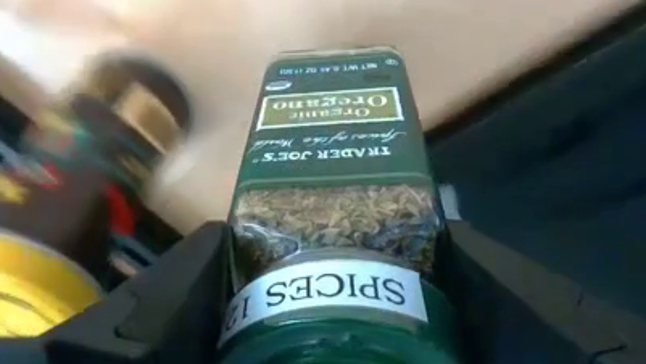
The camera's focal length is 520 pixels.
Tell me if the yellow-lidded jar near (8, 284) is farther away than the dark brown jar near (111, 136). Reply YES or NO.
NO
